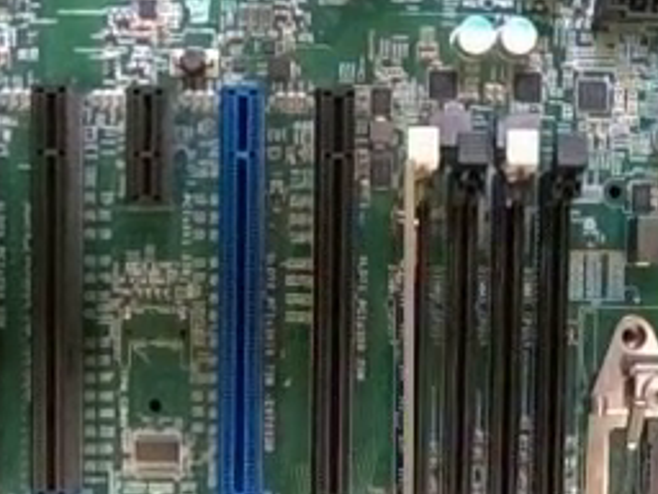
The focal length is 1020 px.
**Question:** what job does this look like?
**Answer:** Probably computer board assembly or servicing

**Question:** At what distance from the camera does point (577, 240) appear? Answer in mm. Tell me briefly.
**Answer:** Depth: 227 mm.

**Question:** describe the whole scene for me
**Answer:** A close view of a green computer motherboard fills the frame. Long expansion slots, mostly black with one blue, run vertically on the left and middle, and a group of memory slots with white and dark latches sits to the right. A metal lever or bracket shows at the lower right, with small chips and components spread around the board.

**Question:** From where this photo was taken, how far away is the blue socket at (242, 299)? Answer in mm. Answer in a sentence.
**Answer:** It's 221 mm away.

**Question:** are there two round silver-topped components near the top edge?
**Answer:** Yes, side by side

